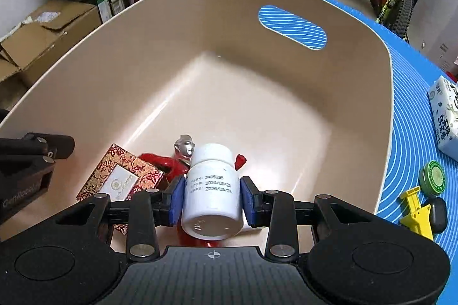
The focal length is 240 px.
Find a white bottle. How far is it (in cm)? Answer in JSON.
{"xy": [212, 205], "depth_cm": 11.4}
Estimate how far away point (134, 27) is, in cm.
17.2
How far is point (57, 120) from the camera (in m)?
0.143
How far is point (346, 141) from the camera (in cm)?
18.8
